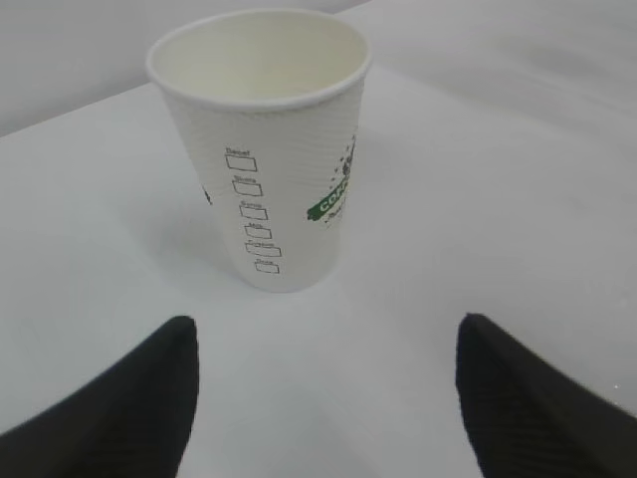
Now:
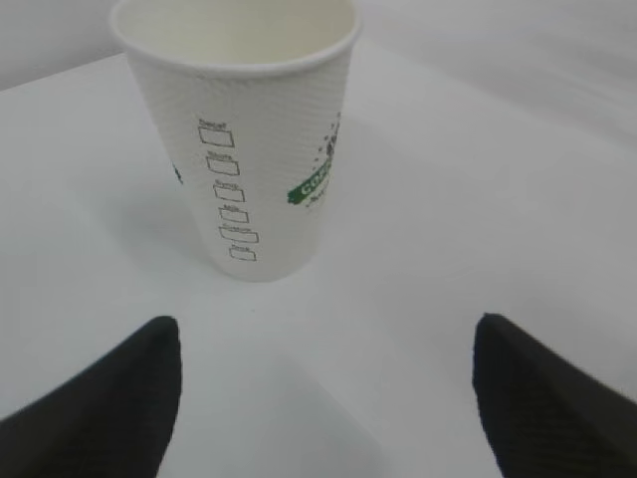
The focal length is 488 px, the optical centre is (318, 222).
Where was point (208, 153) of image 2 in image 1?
[234, 177]
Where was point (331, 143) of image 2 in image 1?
[347, 164]
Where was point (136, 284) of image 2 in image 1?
[170, 297]
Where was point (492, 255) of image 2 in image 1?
[505, 264]
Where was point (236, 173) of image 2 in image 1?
[259, 194]
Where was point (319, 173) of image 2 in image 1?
[337, 191]
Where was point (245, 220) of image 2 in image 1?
[268, 236]
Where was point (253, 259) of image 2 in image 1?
[276, 271]
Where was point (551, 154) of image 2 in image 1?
[565, 165]
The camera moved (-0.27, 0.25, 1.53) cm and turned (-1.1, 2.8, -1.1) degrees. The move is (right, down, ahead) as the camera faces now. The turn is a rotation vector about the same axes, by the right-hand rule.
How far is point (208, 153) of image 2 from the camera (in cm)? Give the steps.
Match in image 1: (234, 177)
Lens distortion: small
With the camera's turn undone = (234, 177) rotated by (1.1, -2.8, 1.1) degrees = (210, 165)
Shift in y = 165 − 153 = 12 px
Pixels from centre = 165 − 222 = -57 px
Depth = (focal length × move down − pixels from centre × move ahead) / shift = (488 × 0.25 − (-57) × 1.53) / 12 = (122 − (-87.21)) / 12 = 209.21 / 12 = 17.4 cm
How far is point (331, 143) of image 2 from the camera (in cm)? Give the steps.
Match in image 1: (347, 164)
Lens distortion: small
With the camera's turn undone = (347, 164) rotated by (1.1, -2.8, 1.1) degrees = (324, 155)
Shift in y = 155 − 143 = 12 px
Pixels from centre = 155 − 222 = -67 px
Depth = (focal length × move down − pixels from centre × move ahead) / shift = (488 × 0.25 − (-67) × 1.53) / 12 = (122 − (-102.51)) / 12 = 224.51 / 12 = 18.7 cm
